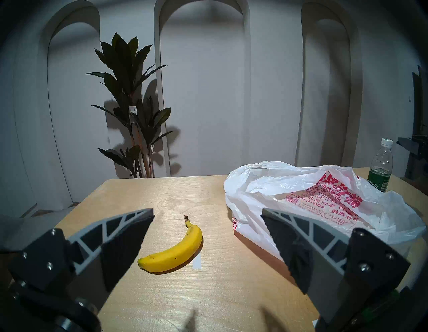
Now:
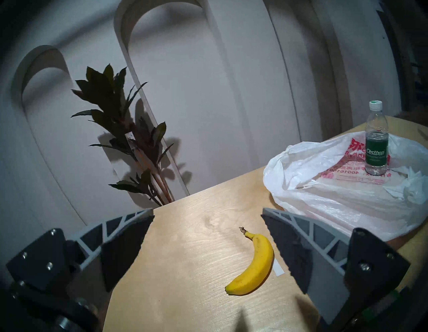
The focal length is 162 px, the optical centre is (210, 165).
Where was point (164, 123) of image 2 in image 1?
[169, 109]
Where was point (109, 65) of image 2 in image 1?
[136, 38]
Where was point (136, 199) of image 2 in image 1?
[119, 171]
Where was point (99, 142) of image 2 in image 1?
[103, 106]
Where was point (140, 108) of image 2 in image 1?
[153, 88]
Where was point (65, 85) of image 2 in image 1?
[93, 43]
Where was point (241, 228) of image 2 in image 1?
[185, 217]
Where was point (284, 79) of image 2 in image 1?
[296, 107]
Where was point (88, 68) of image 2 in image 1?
[116, 34]
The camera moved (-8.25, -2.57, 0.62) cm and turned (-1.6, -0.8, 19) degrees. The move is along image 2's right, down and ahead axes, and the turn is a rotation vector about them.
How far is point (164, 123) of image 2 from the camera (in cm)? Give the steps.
In image 1: (169, 109)
Lens distortion: small
Corrected for the turn = (169, 109) rotated by (1.6, 0.8, -19) degrees = (154, 120)
Disparity in x = 154 - 164 = -10 px
Pixels from centre = 154 - 210 = -56 px
Depth = (focal length × move right - pixels from centre × move ahead) / disparity = (162 × (-8.25) - (-56) × 0.62) / (-10) = (-1336.5 - (-34.72)) / (-10) = -1301.78 / (-10) = 130.2 cm
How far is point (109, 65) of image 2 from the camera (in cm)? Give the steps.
In image 1: (136, 38)
Lens distortion: too large to triangulate
Estimated depth ≈ 89.1 cm
